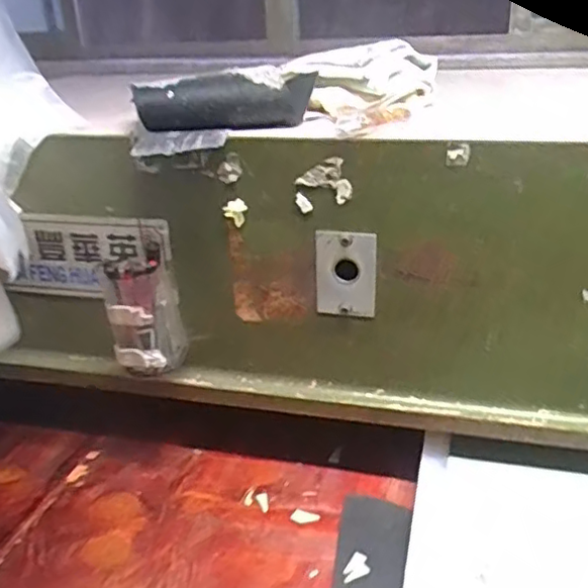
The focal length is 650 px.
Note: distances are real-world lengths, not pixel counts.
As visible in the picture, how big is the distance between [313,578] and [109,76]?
2.240 ft

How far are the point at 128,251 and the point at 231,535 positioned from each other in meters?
0.325

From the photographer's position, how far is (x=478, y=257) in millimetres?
621

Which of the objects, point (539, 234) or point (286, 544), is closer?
point (539, 234)

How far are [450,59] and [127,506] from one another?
1.560 m

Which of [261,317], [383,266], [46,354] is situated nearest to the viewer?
[383,266]

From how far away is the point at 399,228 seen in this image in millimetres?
625

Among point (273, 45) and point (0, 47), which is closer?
point (0, 47)

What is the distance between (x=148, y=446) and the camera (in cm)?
82.1

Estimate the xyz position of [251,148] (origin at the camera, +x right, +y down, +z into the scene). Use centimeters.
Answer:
(-4.1, -14.1, 62.9)

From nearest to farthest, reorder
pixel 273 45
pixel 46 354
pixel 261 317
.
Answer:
pixel 261 317 → pixel 46 354 → pixel 273 45

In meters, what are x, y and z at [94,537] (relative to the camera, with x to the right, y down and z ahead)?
(-0.207, 0.254, 0.676)

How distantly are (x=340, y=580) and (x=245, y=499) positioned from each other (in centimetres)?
15.3

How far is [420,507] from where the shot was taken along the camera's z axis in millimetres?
631

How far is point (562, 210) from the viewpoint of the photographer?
22.64 inches

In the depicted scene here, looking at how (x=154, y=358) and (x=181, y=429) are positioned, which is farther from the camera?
(x=181, y=429)

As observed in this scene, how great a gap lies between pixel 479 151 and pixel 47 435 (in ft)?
2.064

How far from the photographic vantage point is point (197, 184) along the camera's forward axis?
26.28 inches

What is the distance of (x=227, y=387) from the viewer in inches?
29.03

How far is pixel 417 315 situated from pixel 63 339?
435 millimetres

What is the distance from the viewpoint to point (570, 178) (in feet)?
1.833

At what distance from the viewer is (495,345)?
0.647 m

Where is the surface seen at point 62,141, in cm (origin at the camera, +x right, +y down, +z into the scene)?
(-23.8, -15.6, 67.6)
